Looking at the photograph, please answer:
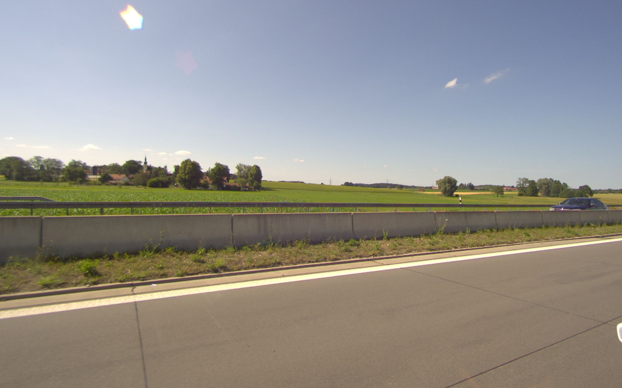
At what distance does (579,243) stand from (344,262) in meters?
8.89

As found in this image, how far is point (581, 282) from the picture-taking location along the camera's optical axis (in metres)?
5.93

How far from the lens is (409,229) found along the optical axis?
417 inches

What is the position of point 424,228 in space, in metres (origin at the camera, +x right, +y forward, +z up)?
(3.74, 10.97, -1.09)

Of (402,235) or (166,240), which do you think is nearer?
(166,240)

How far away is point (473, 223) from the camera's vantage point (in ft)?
40.8

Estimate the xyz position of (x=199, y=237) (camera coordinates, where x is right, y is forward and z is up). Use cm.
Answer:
(-247, 738, -92)

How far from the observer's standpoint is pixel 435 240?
981 cm

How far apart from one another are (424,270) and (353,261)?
1.51 m

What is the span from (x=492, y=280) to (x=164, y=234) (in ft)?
21.2

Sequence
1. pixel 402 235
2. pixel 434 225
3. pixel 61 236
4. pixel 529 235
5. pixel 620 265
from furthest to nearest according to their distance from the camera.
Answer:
pixel 529 235, pixel 434 225, pixel 402 235, pixel 620 265, pixel 61 236

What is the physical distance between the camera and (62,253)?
5.98 meters

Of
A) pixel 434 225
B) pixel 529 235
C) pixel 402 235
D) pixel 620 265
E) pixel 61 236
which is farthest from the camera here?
pixel 529 235

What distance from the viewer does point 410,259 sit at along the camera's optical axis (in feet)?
25.0

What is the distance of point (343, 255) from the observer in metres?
7.73

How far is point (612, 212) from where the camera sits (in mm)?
19191

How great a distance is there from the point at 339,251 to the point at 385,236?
232 cm

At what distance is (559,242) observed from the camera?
10930mm

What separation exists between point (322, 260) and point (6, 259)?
5652mm

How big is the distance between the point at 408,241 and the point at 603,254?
502cm

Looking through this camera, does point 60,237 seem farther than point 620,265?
No

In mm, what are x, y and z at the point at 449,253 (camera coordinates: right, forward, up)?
(3541, 8514, -1465)

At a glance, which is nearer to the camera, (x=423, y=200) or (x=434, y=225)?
(x=434, y=225)
